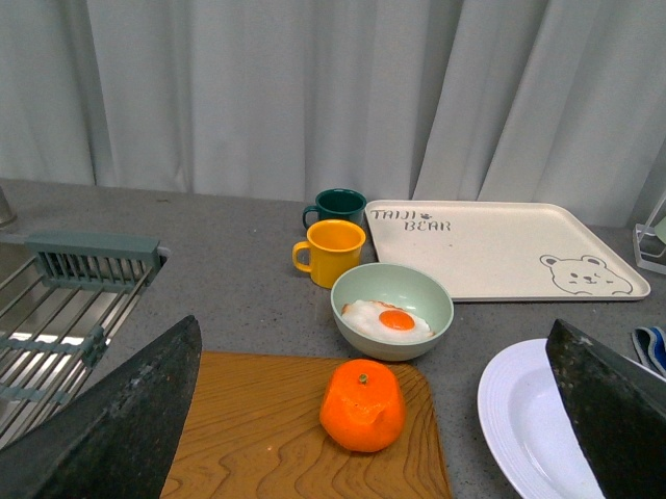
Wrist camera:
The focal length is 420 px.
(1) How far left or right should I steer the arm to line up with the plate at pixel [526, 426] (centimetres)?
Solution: right: 17.1 centimetres
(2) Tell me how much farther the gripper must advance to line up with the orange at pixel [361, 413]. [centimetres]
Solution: 14.2 centimetres
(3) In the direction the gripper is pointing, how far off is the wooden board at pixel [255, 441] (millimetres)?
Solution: 151 millimetres
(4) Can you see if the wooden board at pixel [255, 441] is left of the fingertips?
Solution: yes
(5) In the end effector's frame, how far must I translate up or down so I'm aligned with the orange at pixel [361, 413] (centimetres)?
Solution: down: 20.4 centimetres
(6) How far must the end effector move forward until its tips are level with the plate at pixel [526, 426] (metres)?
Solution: 0.175 metres
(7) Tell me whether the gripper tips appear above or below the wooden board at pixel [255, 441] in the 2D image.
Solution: above
